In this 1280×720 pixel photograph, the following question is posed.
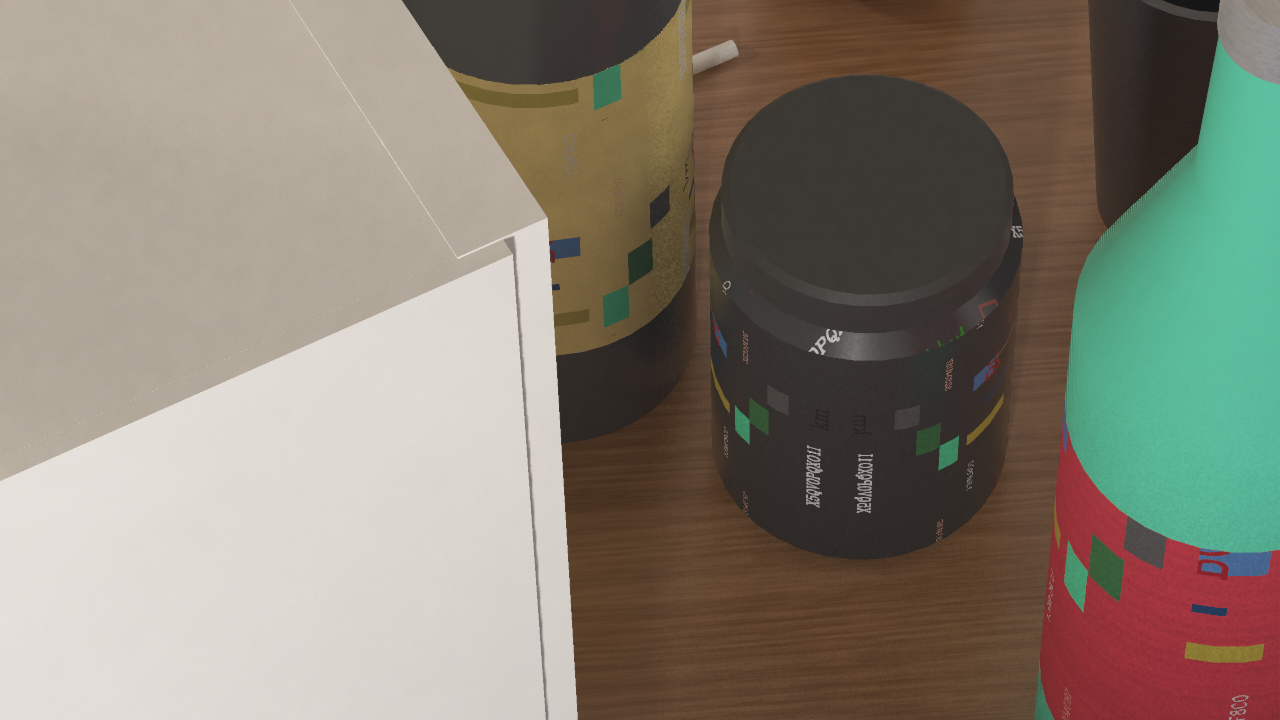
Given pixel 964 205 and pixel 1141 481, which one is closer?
pixel 1141 481

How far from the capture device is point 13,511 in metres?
0.731

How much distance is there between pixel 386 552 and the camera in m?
0.795

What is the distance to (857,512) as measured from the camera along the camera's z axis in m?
1.161

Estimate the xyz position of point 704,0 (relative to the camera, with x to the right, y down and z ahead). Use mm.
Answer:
(18, -101, 1296)

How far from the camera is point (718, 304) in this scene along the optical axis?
1133mm

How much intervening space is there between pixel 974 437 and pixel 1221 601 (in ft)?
0.469

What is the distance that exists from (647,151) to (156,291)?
39.1 cm

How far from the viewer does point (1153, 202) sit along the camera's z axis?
976 mm

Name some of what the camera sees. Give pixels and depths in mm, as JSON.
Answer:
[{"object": "jar", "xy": [863, 316], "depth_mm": 1098}]

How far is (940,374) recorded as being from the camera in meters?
1.119

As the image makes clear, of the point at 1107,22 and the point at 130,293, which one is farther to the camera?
the point at 1107,22

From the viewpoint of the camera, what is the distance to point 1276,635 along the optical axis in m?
1.037

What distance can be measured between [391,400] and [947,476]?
415mm

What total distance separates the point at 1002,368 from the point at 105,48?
0.417m

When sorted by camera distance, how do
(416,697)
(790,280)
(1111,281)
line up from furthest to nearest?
1. (790,280)
2. (1111,281)
3. (416,697)

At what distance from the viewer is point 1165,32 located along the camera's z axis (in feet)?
3.769

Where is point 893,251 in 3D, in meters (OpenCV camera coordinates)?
(0.061, -0.026, 1.101)
